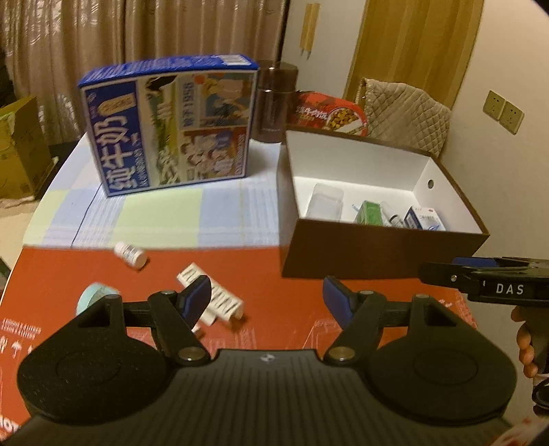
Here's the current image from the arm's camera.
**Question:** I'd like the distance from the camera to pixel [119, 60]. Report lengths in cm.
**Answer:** around 104.2 cm

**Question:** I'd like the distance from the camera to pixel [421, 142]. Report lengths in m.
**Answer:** around 0.759 m

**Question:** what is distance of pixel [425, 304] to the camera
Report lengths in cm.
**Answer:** around 7.8 cm

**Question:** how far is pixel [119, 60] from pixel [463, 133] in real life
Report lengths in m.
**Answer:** around 1.685 m

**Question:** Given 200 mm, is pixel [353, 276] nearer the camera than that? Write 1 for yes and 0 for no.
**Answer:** 0

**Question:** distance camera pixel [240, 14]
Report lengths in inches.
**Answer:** around 40.2 in

